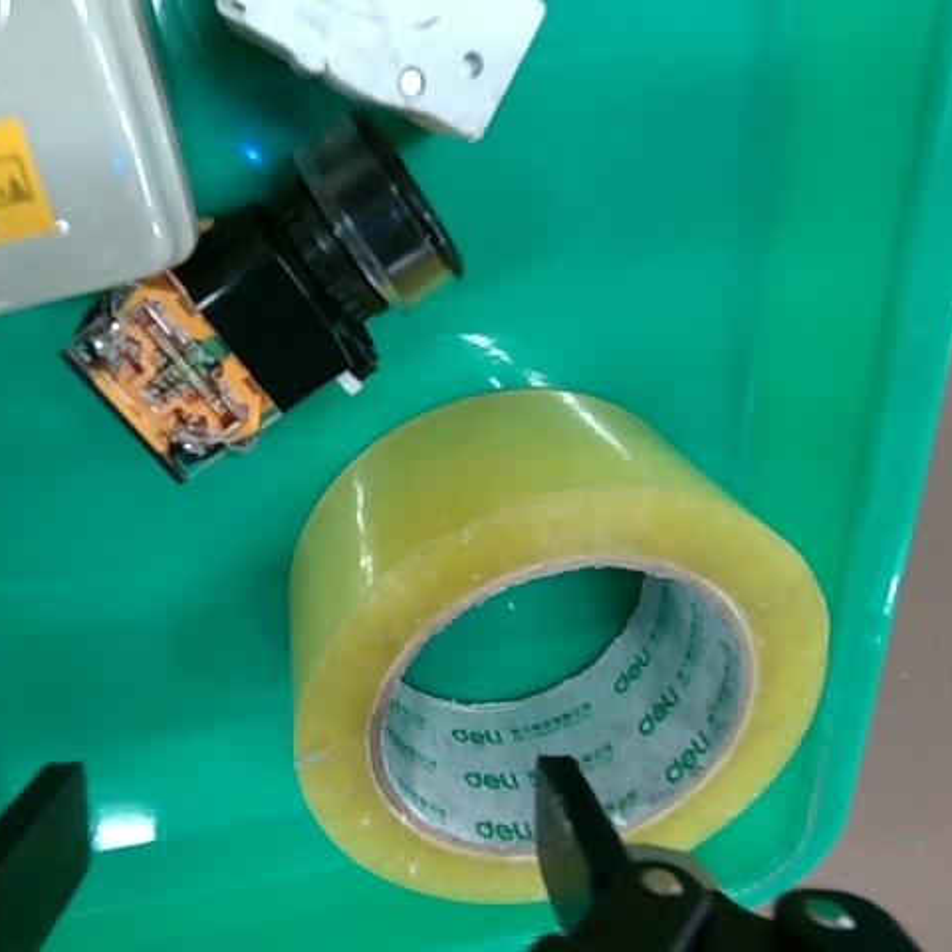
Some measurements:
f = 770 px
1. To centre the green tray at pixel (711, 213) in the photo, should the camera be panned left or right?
right
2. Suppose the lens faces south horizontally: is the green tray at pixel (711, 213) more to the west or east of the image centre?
west
